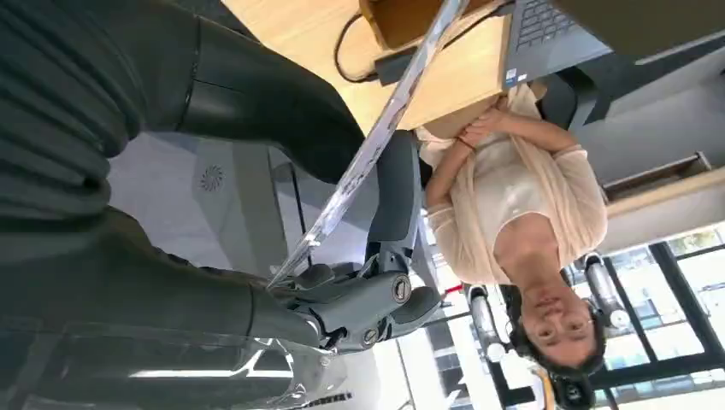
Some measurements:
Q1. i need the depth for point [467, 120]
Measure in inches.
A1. Point [467, 120] sits about 39.4 in away.

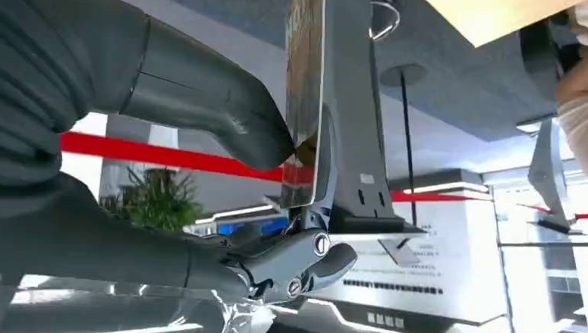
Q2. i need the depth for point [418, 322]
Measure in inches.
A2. Point [418, 322] sits about 176.8 in away.

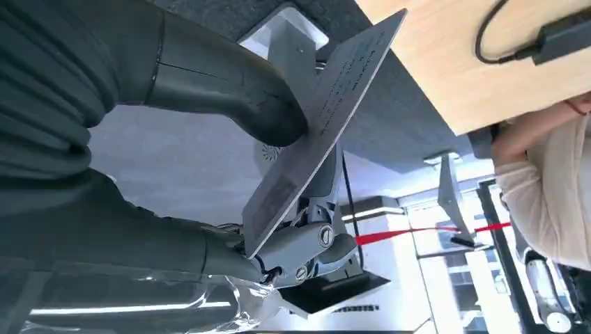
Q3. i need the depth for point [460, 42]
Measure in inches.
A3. Point [460, 42] sits about 11.2 in away.

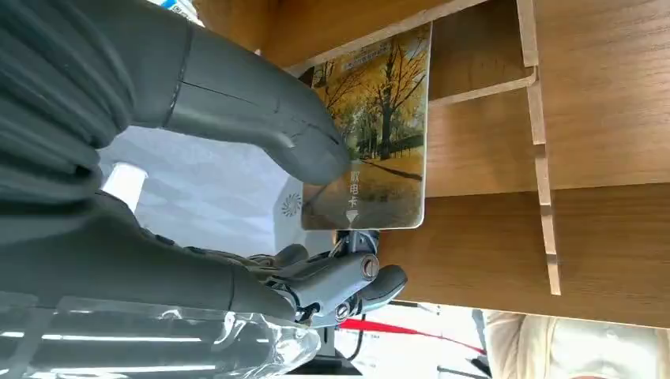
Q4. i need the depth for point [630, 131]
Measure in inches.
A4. Point [630, 131] sits about 6.1 in away.

